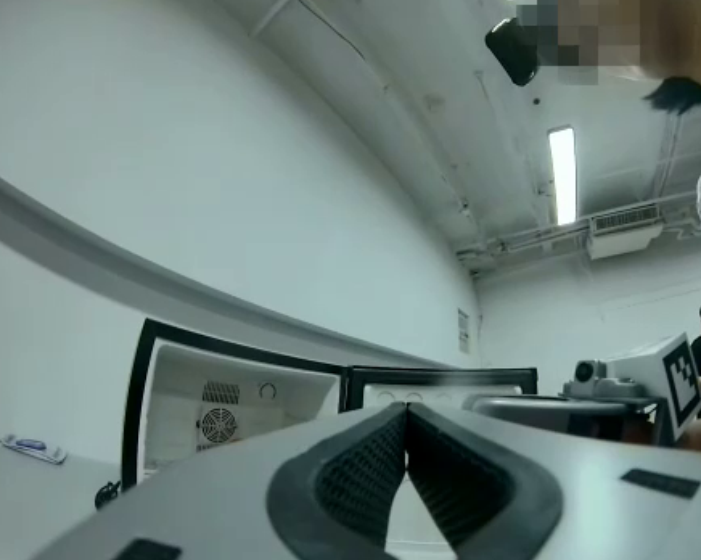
[request] How far into the scene is the round fan grille at (x=219, y=425), counting from the camera?
[reply] about 0.51 metres
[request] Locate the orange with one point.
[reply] not in the image
